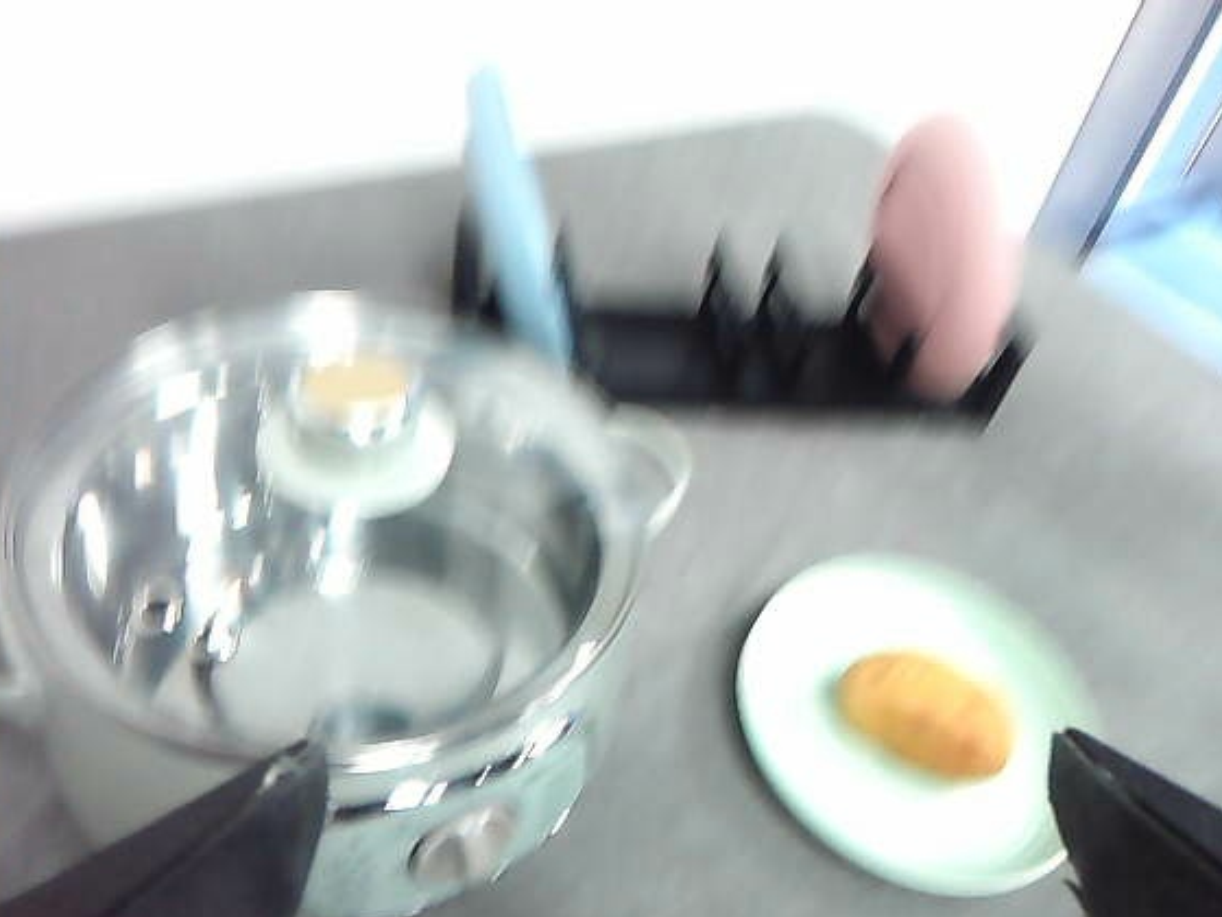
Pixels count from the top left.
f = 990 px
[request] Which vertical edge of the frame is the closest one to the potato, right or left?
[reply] right
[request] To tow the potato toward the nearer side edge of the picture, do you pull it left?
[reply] no
